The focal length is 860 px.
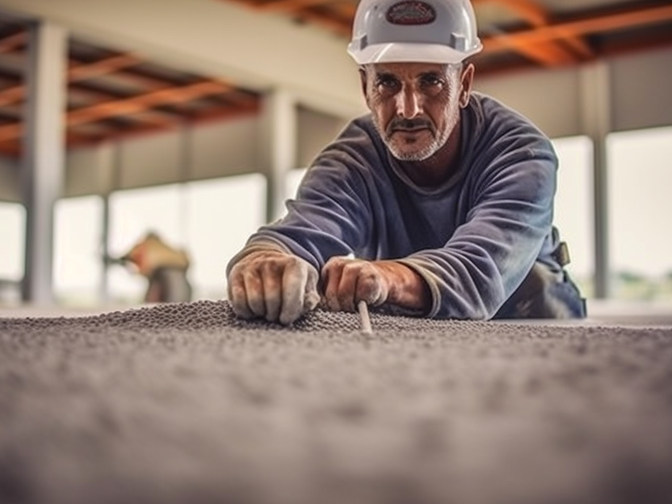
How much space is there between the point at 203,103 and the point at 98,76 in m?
1.45

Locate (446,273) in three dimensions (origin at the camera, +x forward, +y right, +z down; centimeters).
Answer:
(131, 17, 3)

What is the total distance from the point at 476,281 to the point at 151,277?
183 inches

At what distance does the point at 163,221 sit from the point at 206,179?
976 millimetres

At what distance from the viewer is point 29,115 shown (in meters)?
5.42

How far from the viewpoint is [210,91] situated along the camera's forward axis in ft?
27.9

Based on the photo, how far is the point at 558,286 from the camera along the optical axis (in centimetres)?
193

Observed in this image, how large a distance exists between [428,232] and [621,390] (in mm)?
1222

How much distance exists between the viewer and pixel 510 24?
7.03 metres

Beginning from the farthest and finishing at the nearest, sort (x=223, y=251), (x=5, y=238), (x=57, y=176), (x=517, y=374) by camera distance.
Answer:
(x=5, y=238)
(x=223, y=251)
(x=57, y=176)
(x=517, y=374)

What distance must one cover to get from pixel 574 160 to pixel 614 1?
4.82 ft

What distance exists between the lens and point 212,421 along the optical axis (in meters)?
0.43

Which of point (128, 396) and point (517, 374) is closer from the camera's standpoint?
point (128, 396)

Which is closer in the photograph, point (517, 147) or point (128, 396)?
point (128, 396)

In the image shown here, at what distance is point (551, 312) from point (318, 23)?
5394mm

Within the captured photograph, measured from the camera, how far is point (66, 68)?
25.4ft

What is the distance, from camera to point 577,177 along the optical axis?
746cm

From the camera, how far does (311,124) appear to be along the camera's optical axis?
28.7 ft

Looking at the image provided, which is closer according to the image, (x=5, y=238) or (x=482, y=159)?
(x=482, y=159)

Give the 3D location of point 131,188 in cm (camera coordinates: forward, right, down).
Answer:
(1138, -271, -84)

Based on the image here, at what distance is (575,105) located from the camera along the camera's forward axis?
7.65m

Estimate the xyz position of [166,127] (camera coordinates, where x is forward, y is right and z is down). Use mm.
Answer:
(10711, -2112, -1551)

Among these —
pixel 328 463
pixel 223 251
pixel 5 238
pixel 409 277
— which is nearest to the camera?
pixel 328 463
